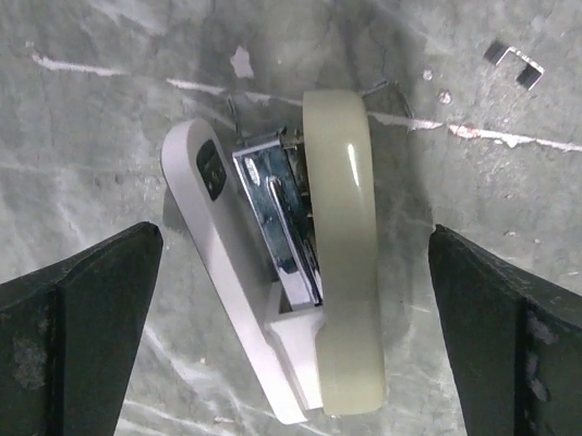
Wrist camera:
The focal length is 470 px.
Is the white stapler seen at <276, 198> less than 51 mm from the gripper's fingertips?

yes

